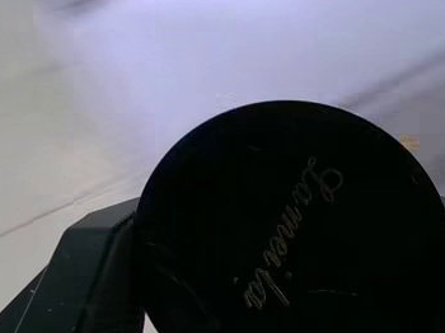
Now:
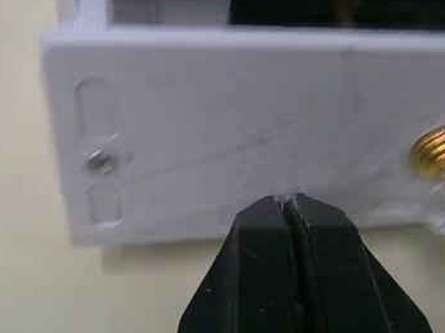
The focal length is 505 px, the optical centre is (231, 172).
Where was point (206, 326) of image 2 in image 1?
on the gripper
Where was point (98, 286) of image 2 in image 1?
out of view
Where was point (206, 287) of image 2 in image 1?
on the gripper
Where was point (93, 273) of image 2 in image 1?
out of view
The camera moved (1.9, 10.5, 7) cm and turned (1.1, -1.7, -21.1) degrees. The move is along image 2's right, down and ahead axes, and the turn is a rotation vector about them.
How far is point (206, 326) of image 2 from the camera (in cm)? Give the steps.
In image 1: it moves with the camera, so can't triangulate
Depth ≈ 6.3 cm
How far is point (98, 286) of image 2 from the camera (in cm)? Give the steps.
In image 1: out of view, so can't triangulate
Depth ≈ 11.5 cm
